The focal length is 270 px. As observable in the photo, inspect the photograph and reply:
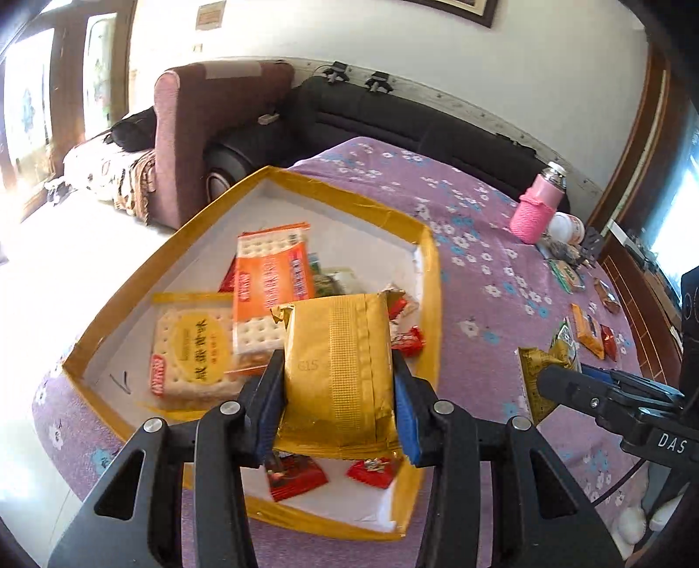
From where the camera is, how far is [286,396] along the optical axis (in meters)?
0.097

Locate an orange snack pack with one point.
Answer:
[588, 330]

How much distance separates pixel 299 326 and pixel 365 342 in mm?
28

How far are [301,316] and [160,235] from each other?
61.07 inches

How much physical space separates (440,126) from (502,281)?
131.7 cm

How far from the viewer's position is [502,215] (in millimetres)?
526

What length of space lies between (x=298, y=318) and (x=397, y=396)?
0.051m

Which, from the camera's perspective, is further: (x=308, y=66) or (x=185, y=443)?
(x=308, y=66)

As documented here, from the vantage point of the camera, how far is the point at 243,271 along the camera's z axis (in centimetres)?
18.9

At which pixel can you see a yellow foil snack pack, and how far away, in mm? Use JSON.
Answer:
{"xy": [337, 372], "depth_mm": 98}

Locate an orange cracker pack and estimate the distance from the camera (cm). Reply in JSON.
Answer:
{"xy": [271, 280], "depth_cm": 18.3}

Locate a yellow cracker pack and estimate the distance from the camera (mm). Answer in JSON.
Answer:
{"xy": [192, 350], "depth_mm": 158}

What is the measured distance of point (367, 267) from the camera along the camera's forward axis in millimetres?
288

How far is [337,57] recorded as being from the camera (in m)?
1.272

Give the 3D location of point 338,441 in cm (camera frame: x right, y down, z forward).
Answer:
(0.1, 5.9, 9.0)

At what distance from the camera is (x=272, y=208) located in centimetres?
31.1

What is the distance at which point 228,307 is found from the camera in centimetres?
19.1

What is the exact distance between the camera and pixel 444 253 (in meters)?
0.353

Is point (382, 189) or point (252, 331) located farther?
point (382, 189)

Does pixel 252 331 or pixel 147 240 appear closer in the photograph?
pixel 252 331

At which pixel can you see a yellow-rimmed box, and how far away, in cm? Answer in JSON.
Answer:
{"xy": [430, 280], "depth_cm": 25.5}

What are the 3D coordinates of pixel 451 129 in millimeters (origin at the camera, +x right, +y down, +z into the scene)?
(654, -892, 1238)
